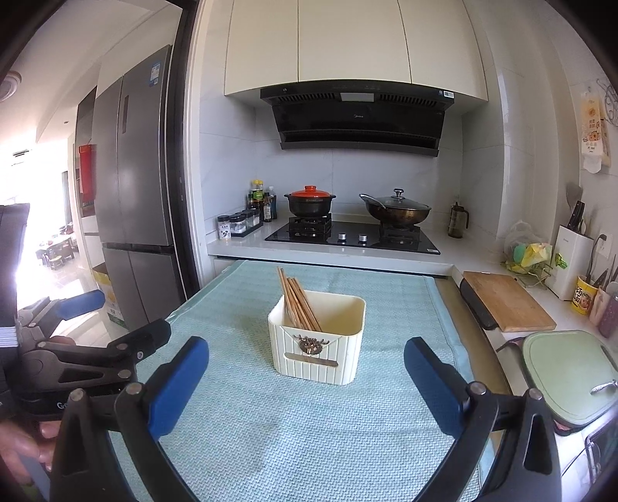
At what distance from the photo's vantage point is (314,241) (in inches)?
39.84

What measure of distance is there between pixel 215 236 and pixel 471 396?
113.3 cm

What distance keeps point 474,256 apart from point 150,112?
1630mm

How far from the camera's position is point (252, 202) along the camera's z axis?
1314 millimetres

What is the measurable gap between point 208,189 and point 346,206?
0.79 metres

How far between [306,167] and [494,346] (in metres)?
1.29

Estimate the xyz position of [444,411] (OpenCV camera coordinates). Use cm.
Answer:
(5.7, 5.8, 7.1)

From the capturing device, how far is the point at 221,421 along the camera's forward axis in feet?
1.05

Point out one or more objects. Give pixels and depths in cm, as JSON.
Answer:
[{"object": "mat", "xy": [290, 424], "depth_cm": 32.6}, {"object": "holder", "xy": [318, 341], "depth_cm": 36.9}]

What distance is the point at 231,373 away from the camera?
42.8cm

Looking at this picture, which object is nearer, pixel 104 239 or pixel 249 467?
pixel 249 467

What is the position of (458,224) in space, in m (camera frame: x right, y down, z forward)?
(0.847, -0.236, 1.101)

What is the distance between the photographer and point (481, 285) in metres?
0.57

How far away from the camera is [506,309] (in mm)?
442

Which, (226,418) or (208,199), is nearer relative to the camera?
(226,418)

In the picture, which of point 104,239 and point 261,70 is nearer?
point 261,70

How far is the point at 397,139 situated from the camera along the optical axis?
1.06 m

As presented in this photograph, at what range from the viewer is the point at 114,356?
87 millimetres
